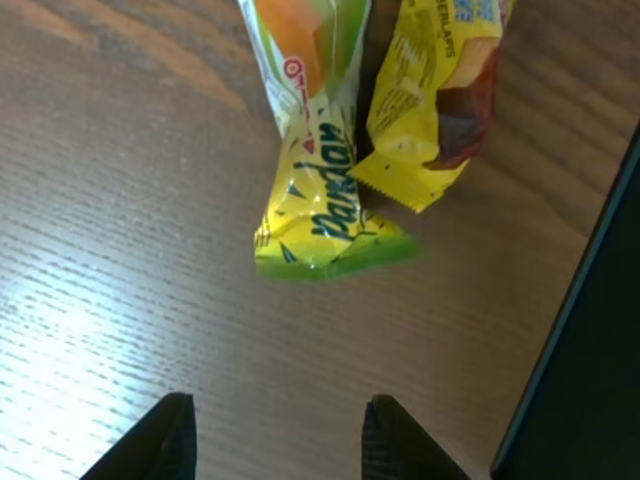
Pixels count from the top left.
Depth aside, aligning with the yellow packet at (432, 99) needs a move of 0.054 metres right and 0.031 metres up.
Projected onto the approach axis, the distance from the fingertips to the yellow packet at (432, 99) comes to 0.114 metres.
